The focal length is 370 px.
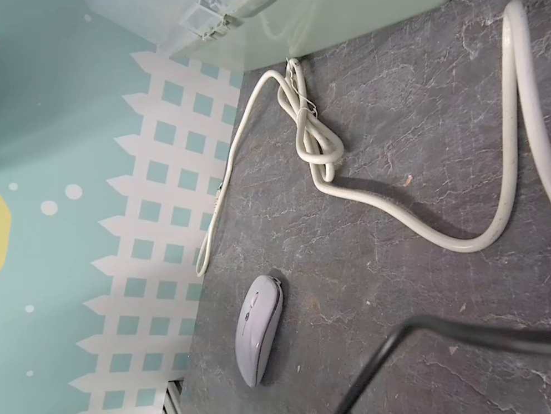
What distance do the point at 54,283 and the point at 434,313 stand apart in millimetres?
559

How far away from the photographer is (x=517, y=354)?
0.572ft

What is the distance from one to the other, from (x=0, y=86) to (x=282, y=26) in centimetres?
41.1

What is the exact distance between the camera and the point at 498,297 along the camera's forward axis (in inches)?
7.46

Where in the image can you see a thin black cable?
(512,337)

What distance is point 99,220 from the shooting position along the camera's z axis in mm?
603

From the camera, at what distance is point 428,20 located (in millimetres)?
277

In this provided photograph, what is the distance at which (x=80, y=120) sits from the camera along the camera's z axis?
0.584 m

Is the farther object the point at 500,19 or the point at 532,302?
the point at 500,19

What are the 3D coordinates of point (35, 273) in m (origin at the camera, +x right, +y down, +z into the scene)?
(-0.342, 0.093, 0.573)

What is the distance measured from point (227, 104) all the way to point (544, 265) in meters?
0.580

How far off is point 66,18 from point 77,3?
2.5 cm

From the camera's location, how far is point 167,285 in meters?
0.655

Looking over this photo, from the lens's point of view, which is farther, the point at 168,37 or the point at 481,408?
the point at 168,37

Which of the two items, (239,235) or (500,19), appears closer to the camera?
(500,19)

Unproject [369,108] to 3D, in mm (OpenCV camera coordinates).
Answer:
(82, -77, 317)

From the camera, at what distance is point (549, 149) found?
0.520 ft

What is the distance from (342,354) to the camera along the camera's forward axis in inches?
11.35
